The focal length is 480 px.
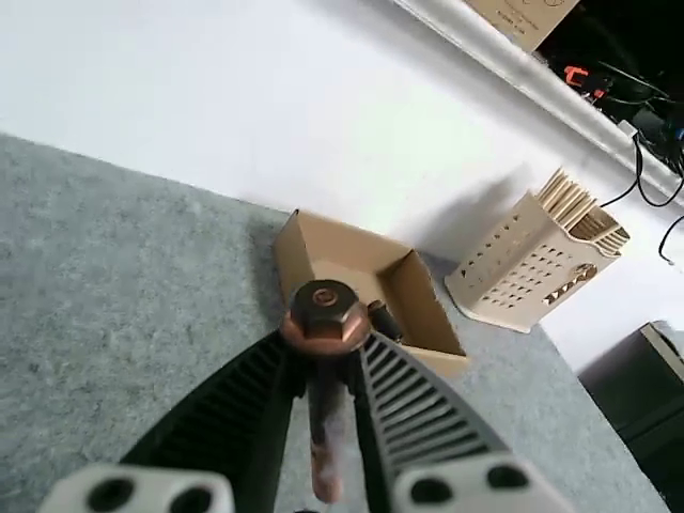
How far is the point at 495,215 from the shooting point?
64.9 centimetres

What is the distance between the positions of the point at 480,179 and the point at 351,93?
0.218m

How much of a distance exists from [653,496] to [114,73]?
0.687 meters

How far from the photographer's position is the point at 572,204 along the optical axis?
0.567m

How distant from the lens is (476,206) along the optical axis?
2.049 feet

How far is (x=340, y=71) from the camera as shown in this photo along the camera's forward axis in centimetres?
43.5

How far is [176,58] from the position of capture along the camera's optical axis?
0.384m

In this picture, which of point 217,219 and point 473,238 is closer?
point 217,219

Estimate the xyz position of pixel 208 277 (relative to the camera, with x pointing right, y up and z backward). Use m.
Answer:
(-0.110, -0.017, -0.398)

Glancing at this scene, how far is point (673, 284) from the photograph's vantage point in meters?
0.942

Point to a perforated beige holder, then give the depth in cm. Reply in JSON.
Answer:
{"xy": [534, 267], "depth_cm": 55.8}

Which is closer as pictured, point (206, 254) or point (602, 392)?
point (206, 254)

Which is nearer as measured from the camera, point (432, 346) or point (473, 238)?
point (432, 346)

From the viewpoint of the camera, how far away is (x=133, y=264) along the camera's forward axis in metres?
0.363

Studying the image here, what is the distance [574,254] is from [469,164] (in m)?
0.158

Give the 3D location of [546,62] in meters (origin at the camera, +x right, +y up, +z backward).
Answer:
(0.228, 0.217, -0.542)

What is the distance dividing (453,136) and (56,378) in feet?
1.414

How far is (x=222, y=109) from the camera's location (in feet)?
1.399
